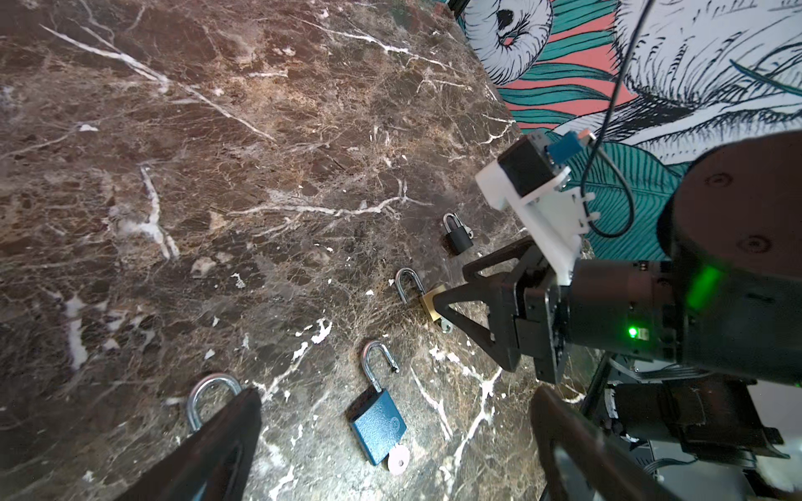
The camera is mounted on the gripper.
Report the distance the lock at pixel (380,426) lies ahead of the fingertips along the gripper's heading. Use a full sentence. In the gripper's forward direction, the gap from the tips to the lock at pixel (380,426) measures 75 mm.
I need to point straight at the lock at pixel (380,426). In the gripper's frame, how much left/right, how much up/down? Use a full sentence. It's 8 mm left and 133 mm down in the gripper's frame.
